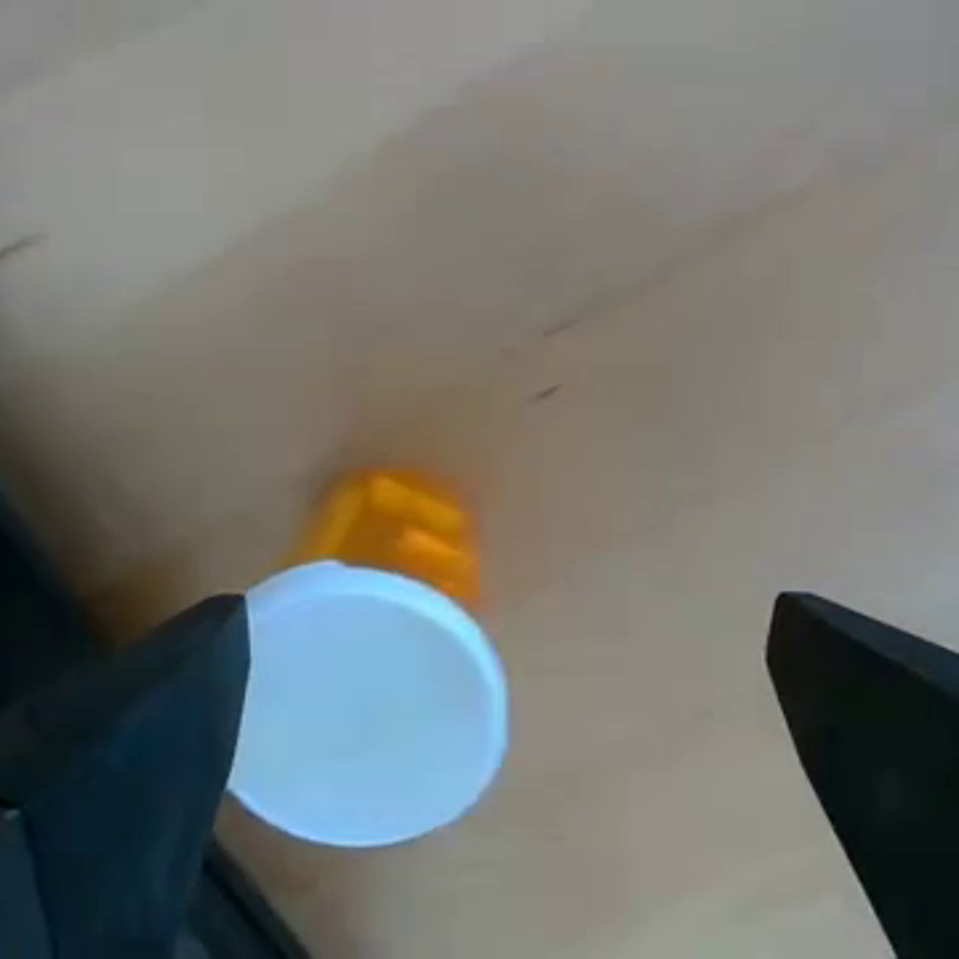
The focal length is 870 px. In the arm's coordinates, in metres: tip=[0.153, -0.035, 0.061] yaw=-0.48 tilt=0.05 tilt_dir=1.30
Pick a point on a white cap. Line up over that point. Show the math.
White cap: pixel (376, 701)
Going straight down, the gripper lands at: (476, 468)
Offset right in the image ≈ -0.016 m
Offset up in the image ≈ -0.016 m
Image right, in the arm's axes = (cos(yaw), sin(yaw)) = (cos(-0.48), sin(-0.48)) = (0.887, -0.462)
Image up, in the arm's axes = (-sin(yaw), cos(yaw)) = (0.462, 0.887)
Move = offset right × image right + offset up × image up = -0.016 × (0.887, -0.462) + (-0.016) × (0.462, 0.887) = (-0.022, -0.007) m
Goal = tip + move = (0.153, -0.035) + (-0.022, -0.007) = (0.131, -0.042) m
Length of the move = √((-0.022)² + (-0.007)²) = 0.023 m
Lined up already (within 0.02 m)? 0.023 ≥ 0.02, so no
